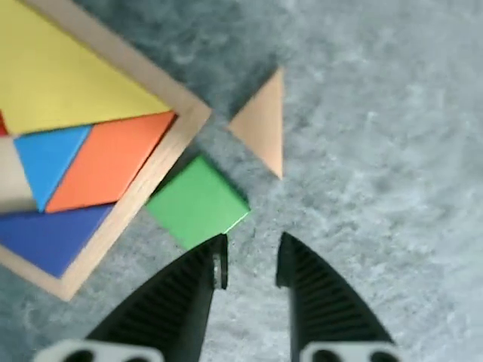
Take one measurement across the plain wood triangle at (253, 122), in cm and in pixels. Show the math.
True size: about 2.3 cm
Endpoints: (229, 122), (282, 123)
Size in the image = sqrt((282 - 229)^2 + (123 - 122)^2) = 53 px
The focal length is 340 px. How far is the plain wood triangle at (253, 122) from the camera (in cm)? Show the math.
Depth = focal length * true size / size in the image = 340 * 2.3 / 53 = 14.8 cm
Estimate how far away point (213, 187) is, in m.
0.154
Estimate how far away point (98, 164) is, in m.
0.149
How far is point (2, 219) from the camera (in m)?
0.154
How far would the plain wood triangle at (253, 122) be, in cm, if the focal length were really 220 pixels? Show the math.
Depth = focal length * true size / size in the image = 220 * 2.3 / 53 = 9.5 cm
